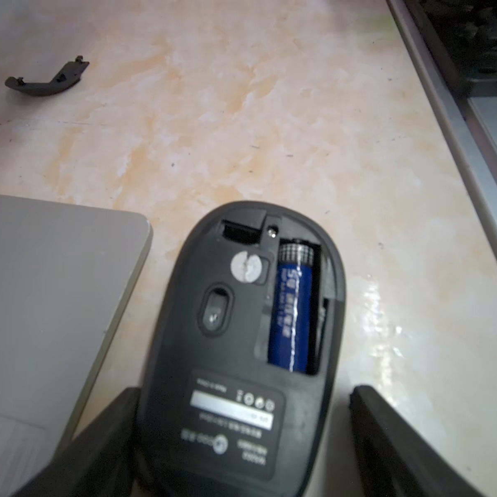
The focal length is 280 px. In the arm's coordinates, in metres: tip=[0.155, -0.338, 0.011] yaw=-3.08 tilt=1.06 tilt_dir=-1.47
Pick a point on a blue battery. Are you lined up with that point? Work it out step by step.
Blue battery: at (290, 317)
Going straight down, the gripper lands at: (244, 402)
Error right in the picture ~ 0.016 m
Error up in the picture ~ 0.021 m
Picture right, in the arm's axes = (cos(yaw), sin(yaw)) = (cos(-3.08), sin(-3.08)) = (-0.998, -0.062)
Picture up, in the arm's axes = (-sin(yaw), cos(yaw)) = (0.062, -0.998)
Move = error right * picture right + error up * picture up = 0.016 * (-0.998, -0.062) + 0.021 * (0.062, -0.998) = (-0.015, -0.022) m
Target = tip + move = (0.155, -0.338) + (-0.015, -0.022) = (0.140, -0.360) m
Distance to move = sqrt((-0.015)**2 + (-0.022)**2) = 0.027 m
Lined up (within 0.02 m)? 0.027 >= 0.02, so no
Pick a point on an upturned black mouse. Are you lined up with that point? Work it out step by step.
Upturned black mouse: at (242, 300)
Going straight down, the gripper lands at: (244, 402)
Error right in the picture ~ 0.002 m
Error up in the picture ~ 0.026 m
Picture right, in the arm's axes = (cos(yaw), sin(yaw)) = (cos(-3.08), sin(-3.08)) = (-0.998, -0.062)
Picture up, in the arm's axes = (-sin(yaw), cos(yaw)) = (0.062, -0.998)
Move = error right * picture right + error up * picture up = 0.002 * (-0.998, -0.062) + 0.026 * (0.062, -0.998) = (0.000, -0.026) m
Target = tip + move = (0.155, -0.338) + (0.000, -0.026) = (0.155, -0.364) m
Distance to move = sqrt(0.000**2 + (-0.026)**2) = 0.026 m
Lined up (within 0.02 m)? 0.026 >= 0.02, so no
